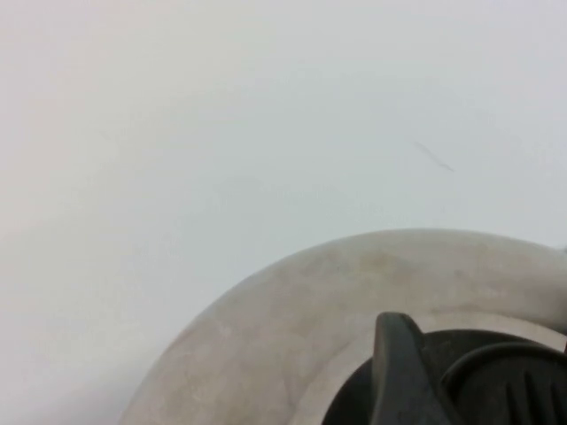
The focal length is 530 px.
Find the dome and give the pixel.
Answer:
(292, 328)

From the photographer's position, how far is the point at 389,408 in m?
0.076

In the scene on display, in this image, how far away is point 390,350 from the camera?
0.093 m

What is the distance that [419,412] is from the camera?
7.5 centimetres

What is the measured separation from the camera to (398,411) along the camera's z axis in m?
0.075
